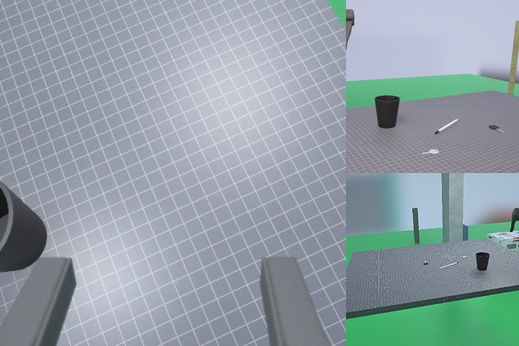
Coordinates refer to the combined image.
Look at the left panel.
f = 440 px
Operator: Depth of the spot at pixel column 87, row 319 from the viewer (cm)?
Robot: 35.0 cm
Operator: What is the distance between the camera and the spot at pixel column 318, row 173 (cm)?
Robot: 36.1 cm
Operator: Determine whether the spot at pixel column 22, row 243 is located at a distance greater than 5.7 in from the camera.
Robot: yes
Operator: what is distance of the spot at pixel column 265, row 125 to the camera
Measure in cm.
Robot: 37.9 cm
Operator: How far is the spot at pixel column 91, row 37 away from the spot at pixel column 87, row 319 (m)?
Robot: 0.258 m
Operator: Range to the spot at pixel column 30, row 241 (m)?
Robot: 0.333 m
